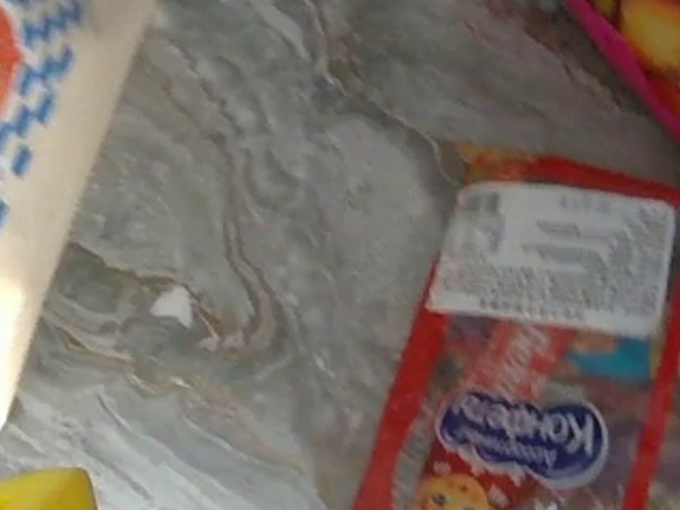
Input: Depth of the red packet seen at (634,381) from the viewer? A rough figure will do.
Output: About 308 mm.
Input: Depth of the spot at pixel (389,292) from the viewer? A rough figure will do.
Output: About 393 mm.
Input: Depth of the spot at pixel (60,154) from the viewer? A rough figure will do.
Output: About 360 mm.
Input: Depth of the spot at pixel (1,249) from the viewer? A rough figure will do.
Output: About 335 mm.
